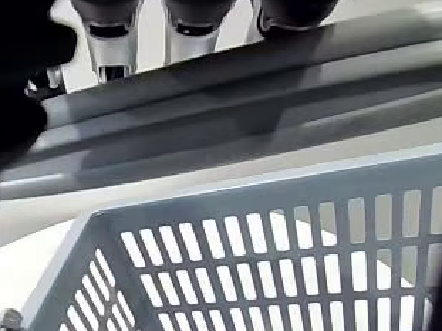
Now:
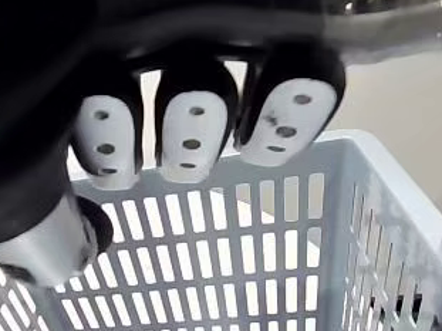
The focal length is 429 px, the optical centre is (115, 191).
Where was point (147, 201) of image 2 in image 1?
[233, 223]
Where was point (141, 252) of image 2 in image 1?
[227, 275]
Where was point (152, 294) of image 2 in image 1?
[239, 318]
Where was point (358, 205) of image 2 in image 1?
out of view
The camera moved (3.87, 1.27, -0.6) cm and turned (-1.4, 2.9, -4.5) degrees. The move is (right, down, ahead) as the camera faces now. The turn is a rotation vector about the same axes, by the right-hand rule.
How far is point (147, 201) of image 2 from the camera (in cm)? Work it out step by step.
Same point in image 1: (233, 223)
Lens distortion: small
With the camera's turn undone = (233, 223) rotated by (1.4, -2.9, 4.5) degrees = (207, 220)
Disparity in x = 207 - 147 = 60 px
Pixels from centre = 207 - 115 = 92 px
Depth = (focal length × move right - pixels from centre × move ahead) / disparity = (429 × 3.87 - 92 × (-0.6)) / 60 = (1660.23 - (-55.2)) / 60 = 1715.43 / 60 = 28.6 cm
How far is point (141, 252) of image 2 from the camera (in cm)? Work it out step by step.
Same point in image 1: (227, 275)
Lens distortion: small
With the camera's turn undone = (227, 275) rotated by (1.4, -2.9, 4.5) degrees = (197, 271)
Disparity in x = 197 - 141 = 56 px
Pixels from centre = 197 - 115 = 82 px
Depth = (focal length × move right - pixels from centre × move ahead) / disparity = (429 × 3.87 - 82 × (-0.6)) / 56 = (1660.23 - (-49.2)) / 56 = 1709.43 / 56 = 30.5 cm
